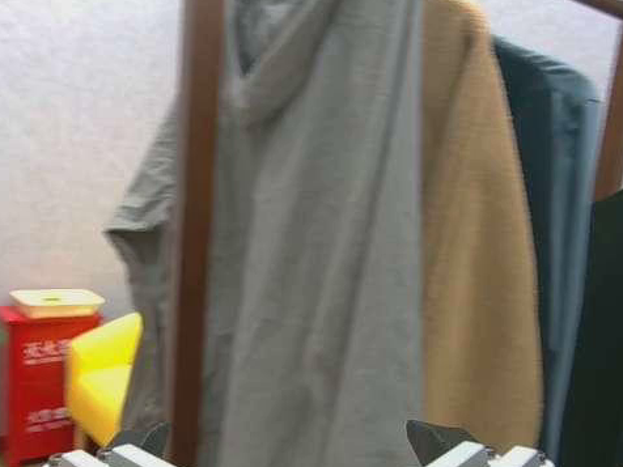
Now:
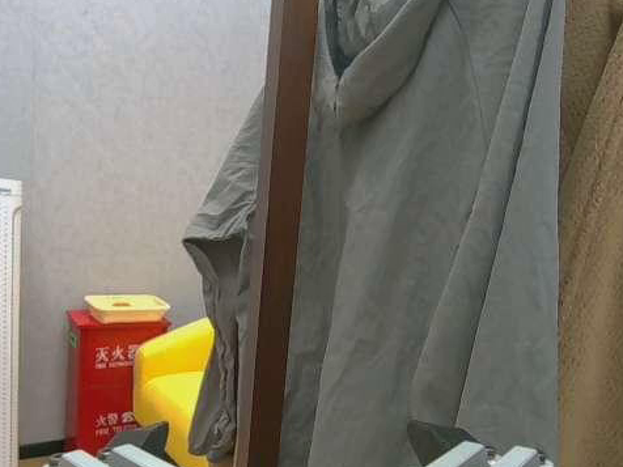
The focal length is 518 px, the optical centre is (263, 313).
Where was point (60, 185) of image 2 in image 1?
out of view
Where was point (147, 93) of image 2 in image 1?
[74, 84]
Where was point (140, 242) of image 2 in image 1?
[70, 236]
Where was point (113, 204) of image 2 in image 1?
[40, 197]
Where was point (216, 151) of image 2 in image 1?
[147, 144]
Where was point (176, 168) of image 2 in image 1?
[105, 160]
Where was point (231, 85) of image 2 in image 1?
[160, 78]
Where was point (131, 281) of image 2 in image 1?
[61, 276]
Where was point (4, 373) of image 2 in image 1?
out of view
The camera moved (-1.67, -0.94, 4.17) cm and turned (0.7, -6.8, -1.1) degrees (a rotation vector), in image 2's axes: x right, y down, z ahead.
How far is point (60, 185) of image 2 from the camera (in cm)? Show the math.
Same point in image 1: out of view, so can't triangulate
Depth by eye ≈ 192.0 cm
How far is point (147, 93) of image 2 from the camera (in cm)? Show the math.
Same point in image 1: (74, 84)
Lens distortion: small
Corrected for the turn = (74, 84) rotated by (-0.7, 6.8, 1.1) degrees = (146, 96)
Disparity in y = 96 - 93 = 3 px, too small to triangulate
Depth by eye ≈ 202.0 cm
